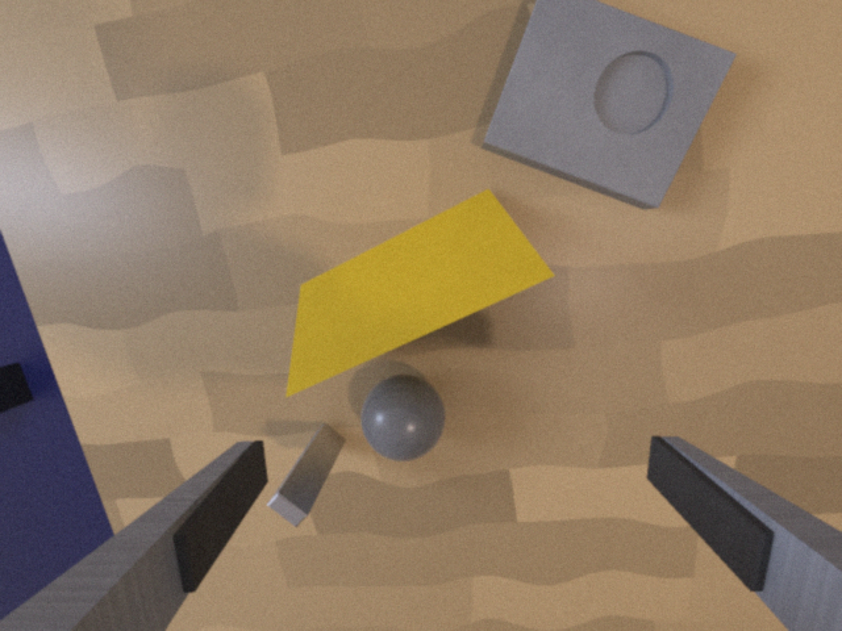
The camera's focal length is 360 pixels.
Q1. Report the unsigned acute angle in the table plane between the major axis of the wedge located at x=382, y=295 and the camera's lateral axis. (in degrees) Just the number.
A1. 26

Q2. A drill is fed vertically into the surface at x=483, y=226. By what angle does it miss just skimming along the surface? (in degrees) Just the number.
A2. 32

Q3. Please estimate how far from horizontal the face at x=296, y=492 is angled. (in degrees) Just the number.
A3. 90

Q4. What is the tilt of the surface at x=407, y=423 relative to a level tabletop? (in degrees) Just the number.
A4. 23

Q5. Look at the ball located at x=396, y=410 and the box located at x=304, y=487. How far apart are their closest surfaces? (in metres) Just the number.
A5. 0.025

